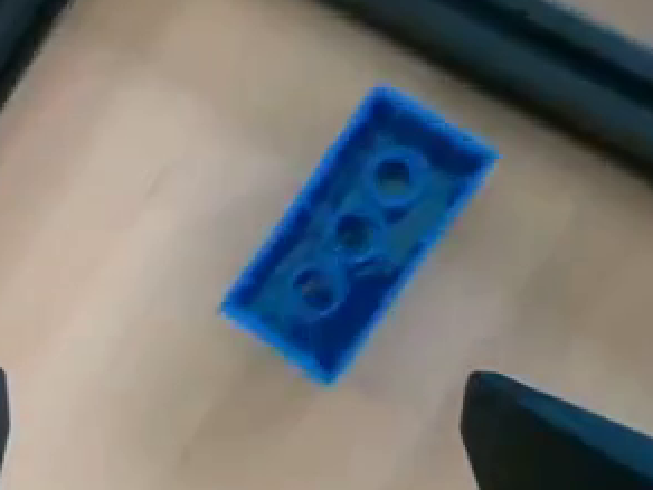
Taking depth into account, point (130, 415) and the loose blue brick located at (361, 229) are 83 millimeters apart.
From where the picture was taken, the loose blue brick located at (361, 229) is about 178 millimeters away.
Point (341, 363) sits 166 millimeters from the camera.
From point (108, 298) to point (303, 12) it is 98 millimeters.
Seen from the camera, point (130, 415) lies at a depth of 197 millimeters.
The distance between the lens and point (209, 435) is 196 millimeters.
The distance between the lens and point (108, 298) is 201 millimeters.
